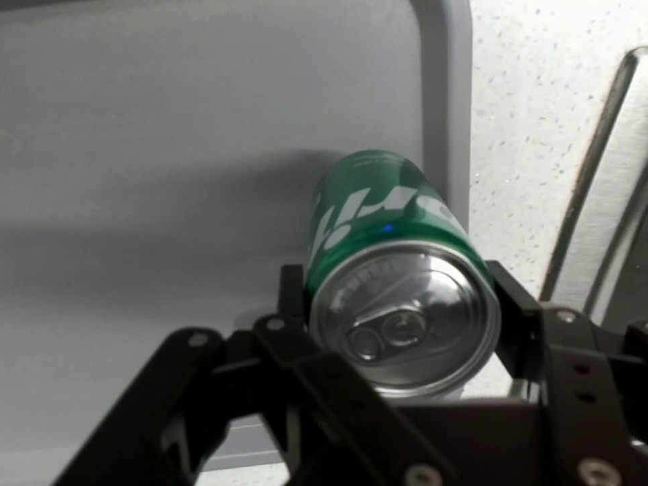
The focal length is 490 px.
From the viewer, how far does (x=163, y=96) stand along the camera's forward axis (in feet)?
0.798

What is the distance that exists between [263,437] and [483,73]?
258mm

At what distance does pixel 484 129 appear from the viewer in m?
0.265

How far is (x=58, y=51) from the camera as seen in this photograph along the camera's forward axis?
231mm

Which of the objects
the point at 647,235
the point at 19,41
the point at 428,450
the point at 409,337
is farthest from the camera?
the point at 647,235

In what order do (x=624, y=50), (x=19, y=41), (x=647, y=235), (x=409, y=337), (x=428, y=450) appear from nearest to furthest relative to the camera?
(x=428, y=450)
(x=409, y=337)
(x=19, y=41)
(x=624, y=50)
(x=647, y=235)

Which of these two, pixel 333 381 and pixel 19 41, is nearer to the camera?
pixel 333 381

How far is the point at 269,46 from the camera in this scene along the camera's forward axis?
238mm

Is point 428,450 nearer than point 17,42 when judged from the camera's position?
Yes

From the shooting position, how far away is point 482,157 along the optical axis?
0.270 m

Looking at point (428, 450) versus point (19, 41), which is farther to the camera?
point (19, 41)

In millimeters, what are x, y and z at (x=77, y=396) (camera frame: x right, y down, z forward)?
(-159, 99, 312)

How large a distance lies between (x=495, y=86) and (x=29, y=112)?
9.34 inches

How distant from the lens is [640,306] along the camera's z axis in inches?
12.58

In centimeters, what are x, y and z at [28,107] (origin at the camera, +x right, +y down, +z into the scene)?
(-14.8, -6.8, 24.0)

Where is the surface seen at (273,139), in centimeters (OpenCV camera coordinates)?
(-2.6, -5.4, 25.6)

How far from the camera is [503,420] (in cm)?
9.2

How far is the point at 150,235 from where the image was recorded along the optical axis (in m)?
0.272

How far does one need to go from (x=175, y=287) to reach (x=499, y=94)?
207 millimetres

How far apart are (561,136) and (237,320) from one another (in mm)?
209

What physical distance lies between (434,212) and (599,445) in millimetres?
89

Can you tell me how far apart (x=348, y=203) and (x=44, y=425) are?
28.1 centimetres

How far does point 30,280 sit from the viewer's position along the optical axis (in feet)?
0.910
